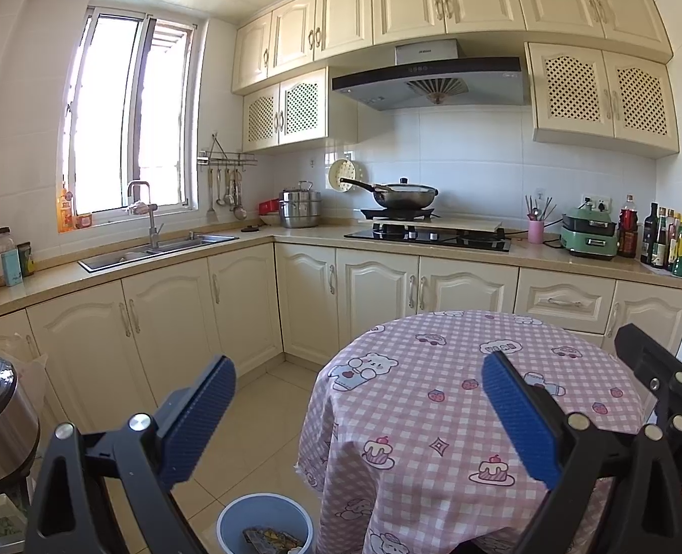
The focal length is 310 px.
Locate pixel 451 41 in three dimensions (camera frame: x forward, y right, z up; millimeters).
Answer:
(1068, 503, 1103)

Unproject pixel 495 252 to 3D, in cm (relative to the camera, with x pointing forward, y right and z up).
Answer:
(108.2, 59.4, 9.2)

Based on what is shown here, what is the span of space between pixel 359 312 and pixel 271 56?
1.682 metres

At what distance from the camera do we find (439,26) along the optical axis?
1.029 m

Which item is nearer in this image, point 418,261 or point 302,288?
point 418,261

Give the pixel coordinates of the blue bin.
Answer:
(264,537)

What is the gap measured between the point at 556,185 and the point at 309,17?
172.1cm

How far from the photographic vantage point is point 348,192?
1.994 m

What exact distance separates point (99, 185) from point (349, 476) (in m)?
1.888

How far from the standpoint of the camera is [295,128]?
1753mm

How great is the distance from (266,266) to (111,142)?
4.142 ft

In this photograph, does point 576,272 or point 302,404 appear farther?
point 302,404

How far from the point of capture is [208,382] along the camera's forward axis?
0.096 m

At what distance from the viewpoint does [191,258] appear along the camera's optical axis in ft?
4.077

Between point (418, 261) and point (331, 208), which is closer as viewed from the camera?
point (418, 261)

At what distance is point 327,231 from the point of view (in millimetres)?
1693

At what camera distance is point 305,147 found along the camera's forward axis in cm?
195.1

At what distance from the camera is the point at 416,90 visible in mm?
1321
